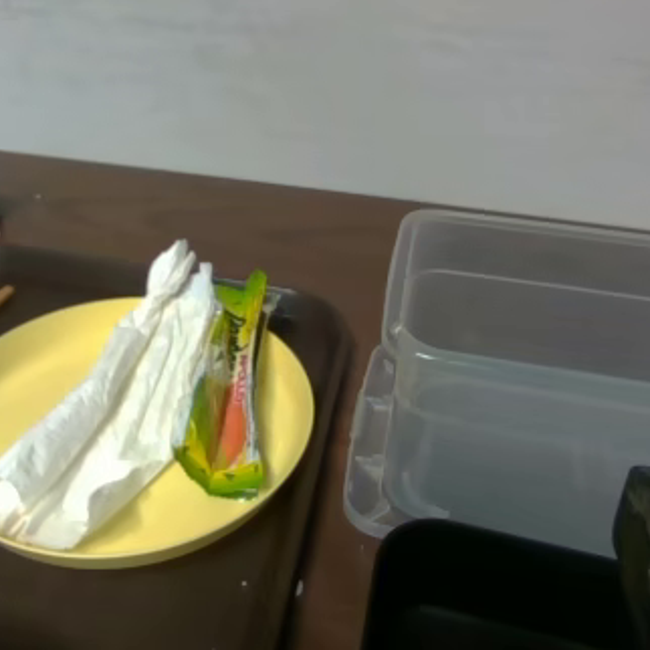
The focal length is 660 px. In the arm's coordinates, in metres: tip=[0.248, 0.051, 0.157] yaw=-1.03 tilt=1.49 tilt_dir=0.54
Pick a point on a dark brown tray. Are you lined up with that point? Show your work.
Dark brown tray: at (206, 600)
Where the gripper would land if it went straight down: below the image
Error right in the image ≈ -0.031 m
Error up in the image ≈ 0.097 m
Image right, in the arm's axes = (cos(yaw), sin(yaw)) = (cos(-1.03), sin(-1.03)) = (0.515, -0.857)
Image up, in the arm's axes = (-sin(yaw), cos(yaw)) = (0.857, 0.515)
Move = error right × image right + error up × image up = -0.031 × (0.515, -0.857) + 0.097 × (0.857, 0.515) = (0.067, 0.077) m
Goal = tip + move = (0.248, 0.051) + (0.067, 0.077) = (0.315, 0.128) m
Length of the move = √(0.067² + 0.077²) = 0.102 m
Lined up (within 0.02 m)? 0.102 ≥ 0.02, so no
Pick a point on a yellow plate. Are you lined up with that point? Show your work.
Yellow plate: at (11, 384)
Where the gripper would land if it went straight down: below the image
Error right in the image ≈ -0.148 m
Error up in the image ≈ 0.212 m
Image right, in the arm's axes = (cos(yaw), sin(yaw)) = (cos(-1.03), sin(-1.03)) = (0.515, -0.857)
Image up, in the arm's axes = (-sin(yaw), cos(yaw)) = (0.857, 0.515)
Move = error right × image right + error up × image up = -0.148 × (0.515, -0.857) + 0.212 × (0.857, 0.515) = (0.105, 0.236) m
Goal = tip + move = (0.248, 0.051) + (0.105, 0.236) = (0.353, 0.287) m
Length of the move = √(0.105² + 0.236²) = 0.258 m
Lined up (within 0.02 m)? 0.258 ≥ 0.02, so no
